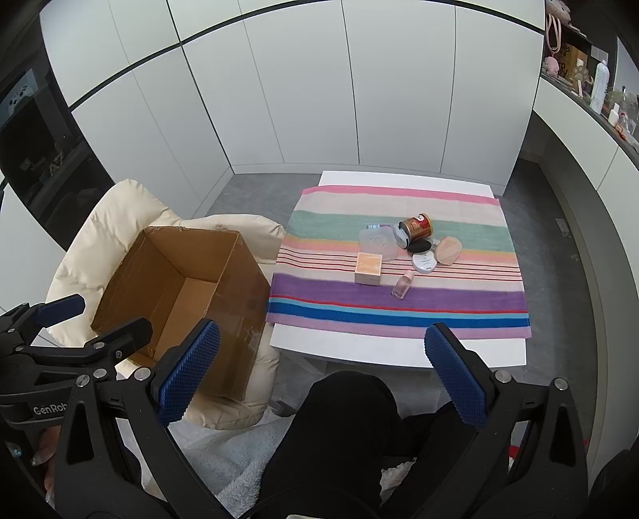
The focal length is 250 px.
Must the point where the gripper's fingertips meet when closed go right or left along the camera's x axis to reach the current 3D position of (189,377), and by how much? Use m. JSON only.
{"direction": "left", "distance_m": 0.053}

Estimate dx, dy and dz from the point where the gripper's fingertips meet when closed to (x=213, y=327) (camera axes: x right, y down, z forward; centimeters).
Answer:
(-5.1, -0.1, -2.5)

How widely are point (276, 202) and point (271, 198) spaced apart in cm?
5.2

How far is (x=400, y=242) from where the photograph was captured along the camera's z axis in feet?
1.763

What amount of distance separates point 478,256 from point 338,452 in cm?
50.0

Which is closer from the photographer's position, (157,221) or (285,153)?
(157,221)

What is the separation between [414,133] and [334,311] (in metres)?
1.026

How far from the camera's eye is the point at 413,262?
0.512m

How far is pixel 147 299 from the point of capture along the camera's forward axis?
49.9 centimetres

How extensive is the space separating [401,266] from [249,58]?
1.189 meters

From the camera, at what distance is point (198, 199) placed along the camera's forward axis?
1.348m

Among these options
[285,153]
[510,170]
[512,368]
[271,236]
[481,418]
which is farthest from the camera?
[285,153]

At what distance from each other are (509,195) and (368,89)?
1.047 meters

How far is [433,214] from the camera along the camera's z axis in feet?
1.930

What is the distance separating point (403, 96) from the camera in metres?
0.923

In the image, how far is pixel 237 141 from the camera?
1.387m

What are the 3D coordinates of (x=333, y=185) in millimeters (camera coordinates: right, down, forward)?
(39, -196, 705)

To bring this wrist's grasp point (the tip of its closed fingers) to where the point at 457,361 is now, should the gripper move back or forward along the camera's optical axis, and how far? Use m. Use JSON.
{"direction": "back", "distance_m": 0.052}

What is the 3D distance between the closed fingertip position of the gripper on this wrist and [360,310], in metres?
0.364

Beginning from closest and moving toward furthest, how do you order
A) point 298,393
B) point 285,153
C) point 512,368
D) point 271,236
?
point 512,368
point 271,236
point 298,393
point 285,153

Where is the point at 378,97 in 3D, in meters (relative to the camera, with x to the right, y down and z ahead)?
(0.273, -0.723, 0.967)

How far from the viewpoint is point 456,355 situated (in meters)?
0.080

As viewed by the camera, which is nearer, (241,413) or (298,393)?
(241,413)

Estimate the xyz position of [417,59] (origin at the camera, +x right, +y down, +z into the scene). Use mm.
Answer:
(412, -820, 749)

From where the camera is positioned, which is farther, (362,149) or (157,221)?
(362,149)

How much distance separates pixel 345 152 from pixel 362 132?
0.164 m

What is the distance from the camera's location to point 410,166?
4.067 feet
